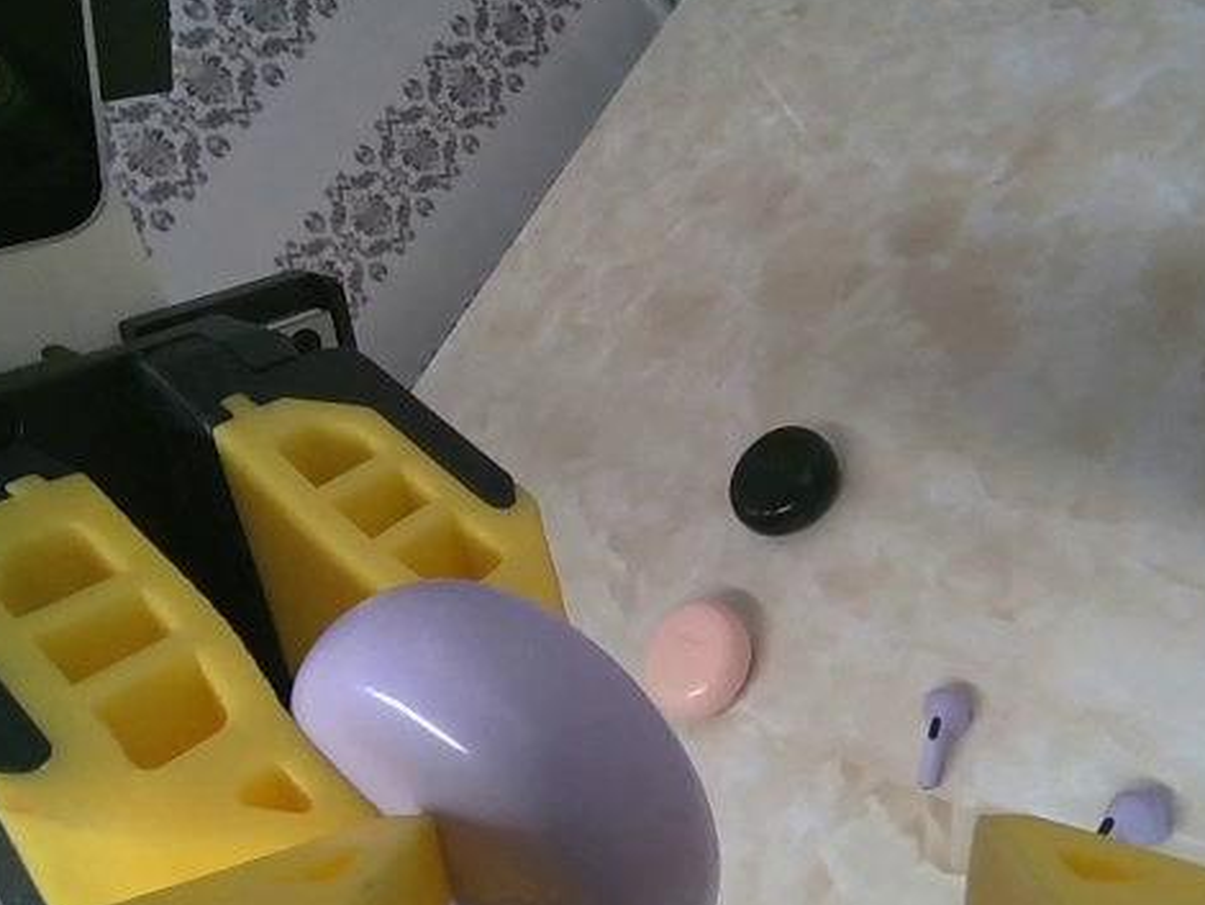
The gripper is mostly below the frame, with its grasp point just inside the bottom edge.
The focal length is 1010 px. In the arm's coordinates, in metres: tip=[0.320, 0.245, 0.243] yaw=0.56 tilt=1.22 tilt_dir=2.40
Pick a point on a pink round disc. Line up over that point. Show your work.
Pink round disc: pixel (696, 665)
Going straight down, the gripper lands at: (712, 866)
Error right in the image ≈ -0.156 m
Error up in the image ≈ 0.164 m
Image right, in the arm's axes = (cos(yaw), sin(yaw)) = (cos(0.56), sin(0.56)) = (0.847, 0.531)
Image up, in the arm's axes = (-sin(yaw), cos(yaw)) = (-0.531, 0.847)
Move = error right · image right + error up · image up = -0.156 · (0.847, 0.531) + 0.164 · (-0.531, 0.847) = (-0.219, 0.056) m
Goal = tip + move = (0.320, 0.245) + (-0.219, 0.056) = (0.101, 0.301) m
Length of the move = √((-0.219)² + 0.056²) = 0.226 m
Already lined up (within 0.02 m)? 0.226 ≥ 0.02, so no
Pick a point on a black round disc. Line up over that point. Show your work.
Black round disc: pixel (788, 475)
Going straight down, the gripper lands at: (712, 866)
Error right in the image ≈ -0.106 m (measured parallel to the ground, though from here the point appears right of the landing spot)
Error up in the image ≈ 0.234 m
Image right, in the arm's axes = (cos(yaw), sin(yaw)) = (cos(0.56), sin(0.56)) = (0.847, 0.531)
Image up, in the arm's axes = (-sin(yaw), cos(yaw)) = (-0.531, 0.847)
Move = error right · image right + error up · image up = -0.106 · (0.847, 0.531) + 0.234 · (-0.531, 0.847) = (-0.214, 0.142) m
Goal = tip + move = (0.320, 0.245) + (-0.214, 0.142) = (0.106, 0.387) m
Length of the move = √((-0.214)² + 0.142²) = 0.257 m
Already lined up (within 0.02 m)? 0.257 ≥ 0.02, so no
